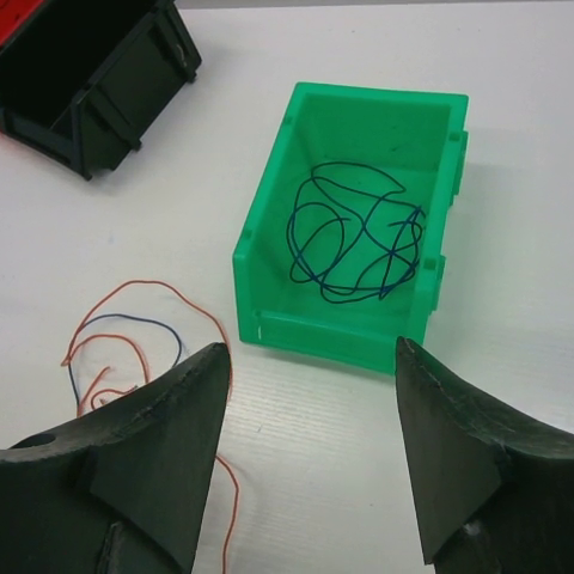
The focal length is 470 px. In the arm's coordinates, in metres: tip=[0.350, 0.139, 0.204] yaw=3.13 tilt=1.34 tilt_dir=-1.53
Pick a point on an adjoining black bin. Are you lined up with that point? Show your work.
Adjoining black bin: pixel (95, 84)
Going straight down, the gripper lands at: (372, 440)
Offset right in the image: about -0.197 m
Offset up in the image: about 0.263 m
Image right, in the arm's axes = (cos(yaw), sin(yaw)) = (cos(3.13), sin(3.13)) = (-1.000, 0.012)
Image up, in the arm's axes = (-sin(yaw), cos(yaw)) = (-0.012, -1.000)
Move = offset right * image right + offset up * image up = -0.197 * (-1.000, 0.012) + 0.263 * (-0.012, -1.000) = (0.194, -0.265) m
New position = tip + move = (0.350, 0.139) + (0.194, -0.265) = (0.544, -0.126) m
Length of the move = sqrt(0.194^2 + (-0.265)^2) = 0.328 m
Lined up (within 0.02 m)? 0.328 >= 0.02, so no
